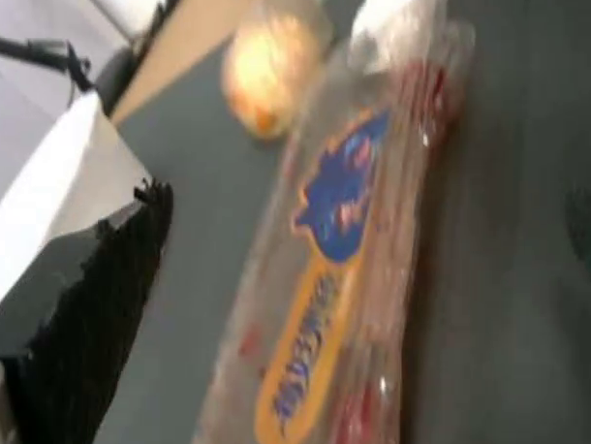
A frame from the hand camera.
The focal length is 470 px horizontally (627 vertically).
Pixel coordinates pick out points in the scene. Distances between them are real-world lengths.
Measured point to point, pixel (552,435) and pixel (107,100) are 82 centimeters apart.
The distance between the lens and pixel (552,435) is 15 centimeters.
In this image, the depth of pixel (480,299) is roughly 18 centimeters.
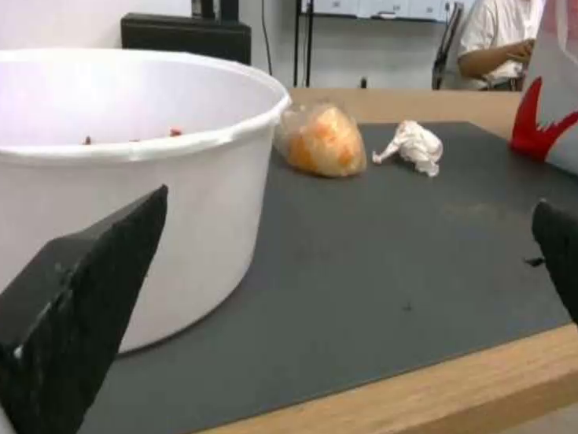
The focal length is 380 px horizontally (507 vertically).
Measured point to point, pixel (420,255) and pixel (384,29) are 316 centimeters apart.
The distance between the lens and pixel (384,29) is 314 centimeters.
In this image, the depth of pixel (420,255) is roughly 30 centimeters.
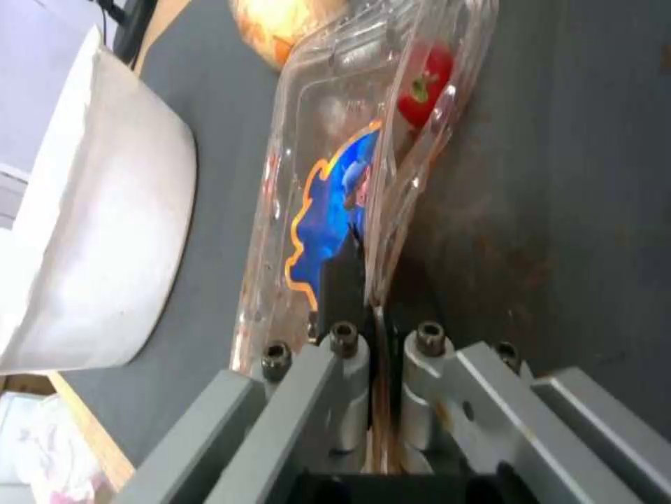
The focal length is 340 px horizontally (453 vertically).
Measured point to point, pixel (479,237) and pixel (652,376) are 5 centimeters apart.
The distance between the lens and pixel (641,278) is 9 centimeters.
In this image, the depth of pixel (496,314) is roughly 11 centimeters.
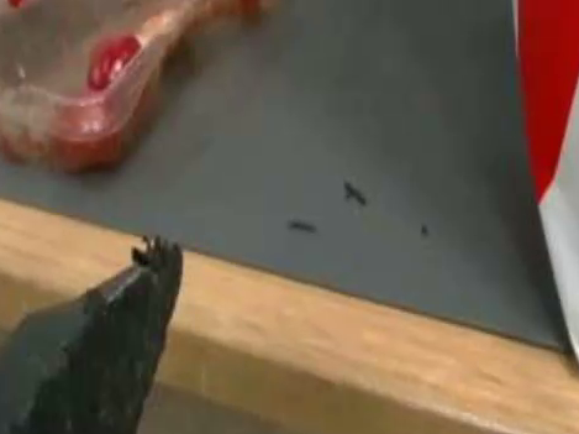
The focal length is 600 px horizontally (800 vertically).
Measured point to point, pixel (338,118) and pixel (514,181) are 9 centimeters apart.
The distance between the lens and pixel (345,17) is 37 centimeters.
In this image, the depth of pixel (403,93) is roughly 31 centimeters.
